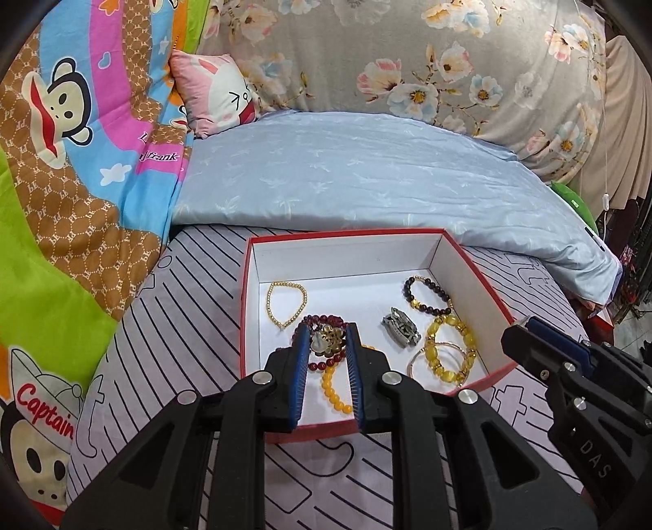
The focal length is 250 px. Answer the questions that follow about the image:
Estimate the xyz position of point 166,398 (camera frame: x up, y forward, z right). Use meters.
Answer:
(-0.120, 0.167, -0.143)

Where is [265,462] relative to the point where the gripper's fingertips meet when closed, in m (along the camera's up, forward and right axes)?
(-0.117, 0.013, -0.046)

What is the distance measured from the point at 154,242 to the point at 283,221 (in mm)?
201

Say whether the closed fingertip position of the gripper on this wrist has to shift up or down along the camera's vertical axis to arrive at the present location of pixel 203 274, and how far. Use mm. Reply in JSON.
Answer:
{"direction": "up", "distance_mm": 22}

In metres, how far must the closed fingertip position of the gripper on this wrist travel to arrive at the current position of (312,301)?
0.141

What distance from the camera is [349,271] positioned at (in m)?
0.297

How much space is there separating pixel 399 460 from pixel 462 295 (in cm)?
24.8

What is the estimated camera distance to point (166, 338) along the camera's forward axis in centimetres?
21.3

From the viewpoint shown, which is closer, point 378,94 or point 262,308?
point 262,308

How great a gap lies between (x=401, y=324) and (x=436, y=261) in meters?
0.114

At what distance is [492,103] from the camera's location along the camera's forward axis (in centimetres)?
75.5

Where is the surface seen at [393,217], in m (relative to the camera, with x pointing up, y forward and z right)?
(0.069, 0.349, 0.097)

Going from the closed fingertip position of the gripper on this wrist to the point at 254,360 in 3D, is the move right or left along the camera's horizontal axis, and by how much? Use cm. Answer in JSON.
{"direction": "left", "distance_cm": 5.7}

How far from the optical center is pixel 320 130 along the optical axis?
0.736 metres

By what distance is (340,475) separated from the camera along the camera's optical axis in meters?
0.141

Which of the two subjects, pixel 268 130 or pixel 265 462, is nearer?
pixel 265 462

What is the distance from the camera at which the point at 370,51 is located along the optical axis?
2.289 feet

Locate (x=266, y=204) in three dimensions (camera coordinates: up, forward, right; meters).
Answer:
(0.088, 0.351, -0.087)

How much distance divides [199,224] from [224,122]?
54.7 centimetres

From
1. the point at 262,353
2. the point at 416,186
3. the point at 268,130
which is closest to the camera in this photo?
the point at 262,353

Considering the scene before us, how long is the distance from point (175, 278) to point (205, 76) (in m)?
0.717

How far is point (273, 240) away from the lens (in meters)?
0.251

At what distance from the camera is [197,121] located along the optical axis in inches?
24.83

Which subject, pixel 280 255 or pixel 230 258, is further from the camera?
pixel 230 258

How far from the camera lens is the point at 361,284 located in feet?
0.962

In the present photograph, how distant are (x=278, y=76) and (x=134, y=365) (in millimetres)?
1070

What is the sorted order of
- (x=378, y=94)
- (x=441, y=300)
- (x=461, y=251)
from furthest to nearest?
(x=378, y=94) → (x=441, y=300) → (x=461, y=251)
